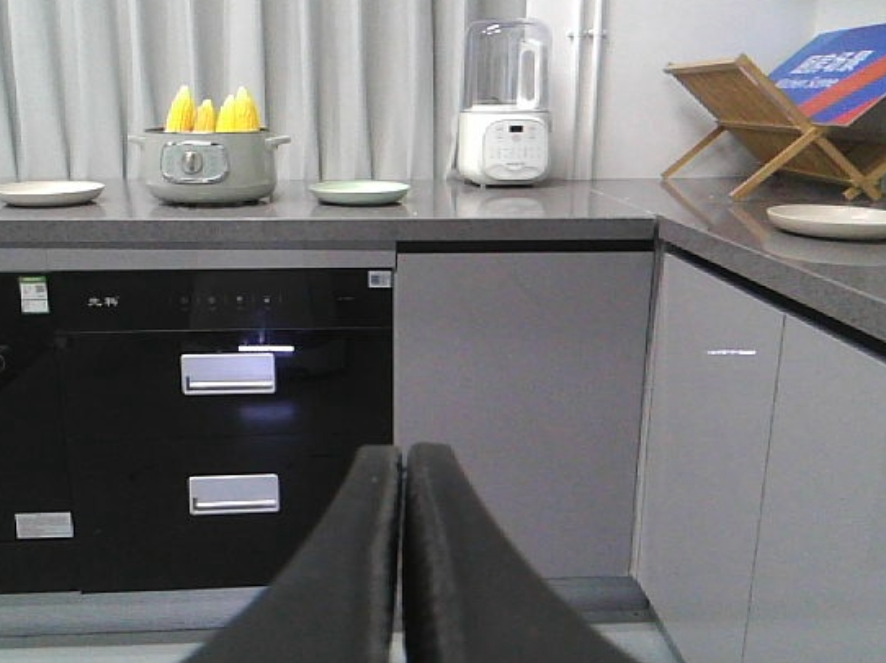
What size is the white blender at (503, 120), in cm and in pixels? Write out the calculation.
True size: about 35.8 cm
Endpoints: (501, 184), (508, 21)
Size in the image = sqrt((508 - 501)^2 + (184 - 21)^2) = 163 px
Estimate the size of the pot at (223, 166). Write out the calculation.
True size: about 23.8 cm
Endpoints: (141, 166), (273, 166)
Size in the image = 273 - 141 = 132 px
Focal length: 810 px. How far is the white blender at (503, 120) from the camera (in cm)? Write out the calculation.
Depth = focal length * true size / size in the image = 810 * 35.8 / 163 = 177.9 cm
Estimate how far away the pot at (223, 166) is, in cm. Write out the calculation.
Depth = focal length * true size / size in the image = 810 * 23.8 / 132 = 146.0 cm
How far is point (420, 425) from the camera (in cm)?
148.9
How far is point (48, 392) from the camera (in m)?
1.429
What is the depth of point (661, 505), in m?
1.435
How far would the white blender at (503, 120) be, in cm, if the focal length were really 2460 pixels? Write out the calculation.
Depth = focal length * true size / size in the image = 2460 * 35.8 / 163 = 540.3 cm
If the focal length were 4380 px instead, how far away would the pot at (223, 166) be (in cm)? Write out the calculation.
Depth = focal length * true size / size in the image = 4380 * 23.8 / 132 = 789.7 cm
